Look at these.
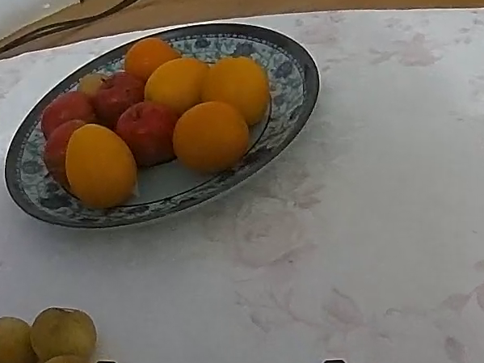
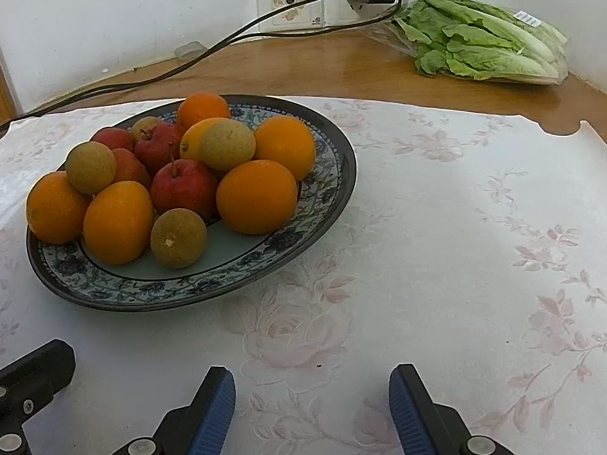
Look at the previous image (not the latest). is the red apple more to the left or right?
left

